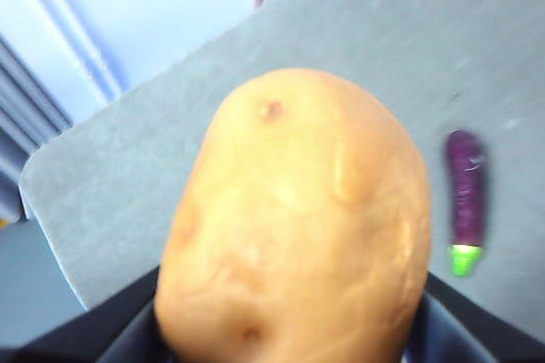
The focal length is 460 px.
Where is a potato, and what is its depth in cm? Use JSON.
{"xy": [296, 249], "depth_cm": 7.9}
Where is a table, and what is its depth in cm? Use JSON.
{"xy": [267, 46], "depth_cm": 67.6}
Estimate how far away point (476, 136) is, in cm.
55.4
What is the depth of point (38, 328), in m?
1.287
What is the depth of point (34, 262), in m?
1.399
